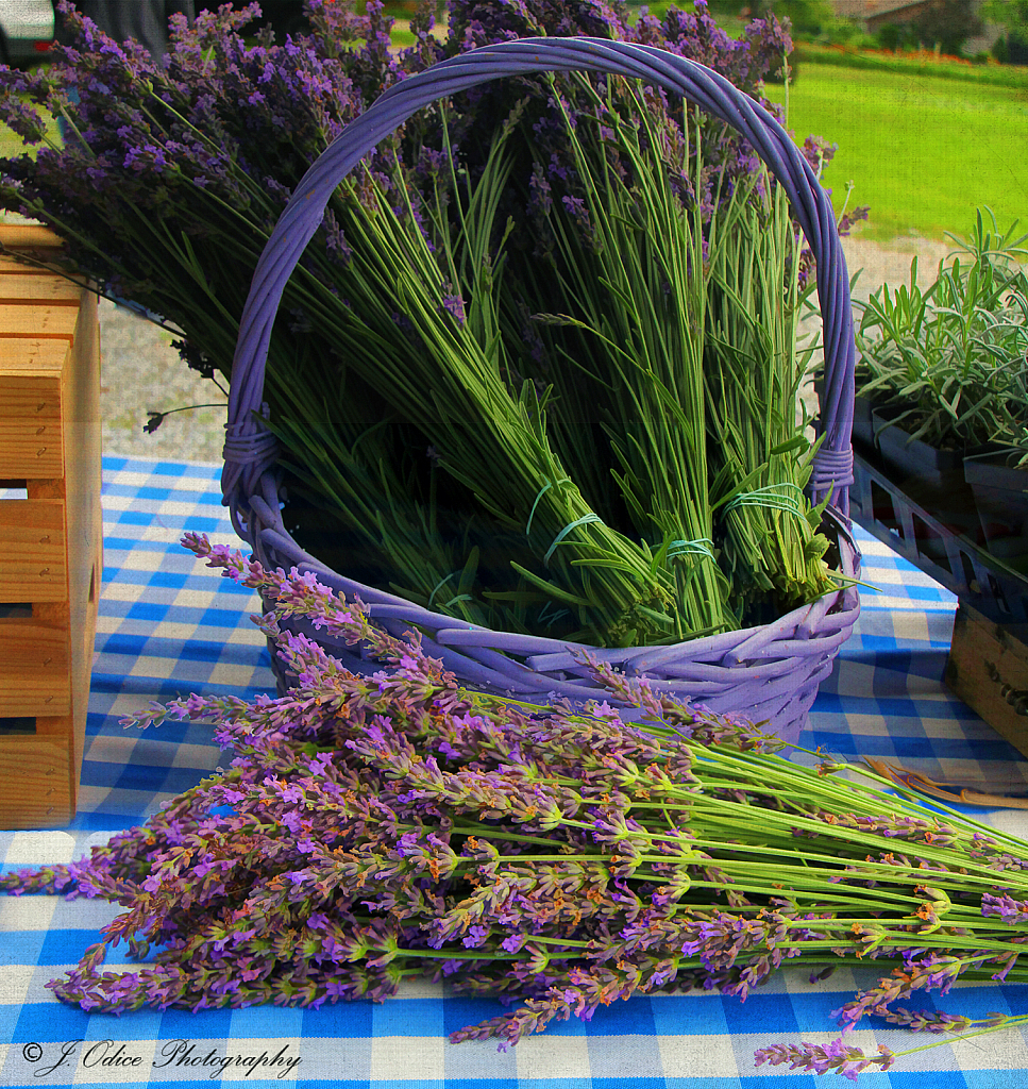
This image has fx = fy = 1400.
> Need depth of the purple wicker basket from the camera.
Roughly 74.7 centimeters
> how far away is the rubber band tie on bundle seen at (771, 499) from the basket handle seen at (508, 63)
Roughly 29.0 centimeters
> Along the viewing direction, how far away is the rubber band tie on bundle seen at (771, 499)?
Roughly 83.1 centimeters
